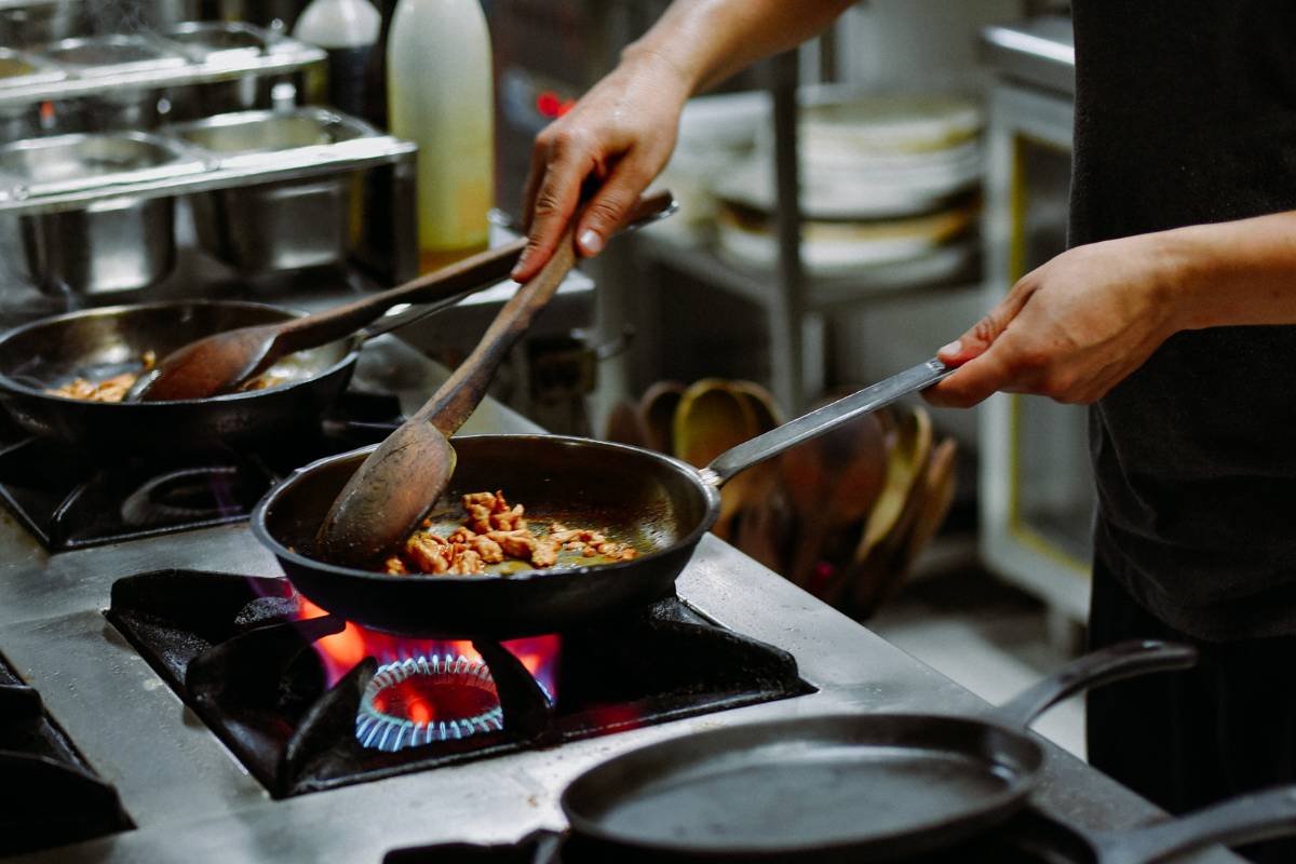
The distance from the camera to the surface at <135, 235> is 1.596 m.
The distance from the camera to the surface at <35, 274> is 1.570 m.
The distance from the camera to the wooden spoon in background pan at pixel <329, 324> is 1.415 m.
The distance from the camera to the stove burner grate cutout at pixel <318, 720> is 1.050 m.
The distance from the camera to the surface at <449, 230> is 1.755 m.
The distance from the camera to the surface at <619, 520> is 1.250 m.
